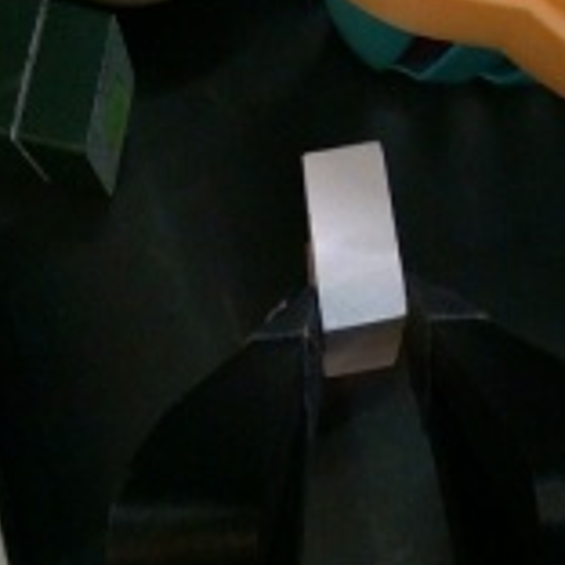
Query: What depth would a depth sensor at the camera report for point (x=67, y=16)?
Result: About 175 millimeters
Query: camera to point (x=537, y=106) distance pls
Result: About 200 millimeters
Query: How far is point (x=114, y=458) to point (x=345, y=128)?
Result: About 113 millimeters
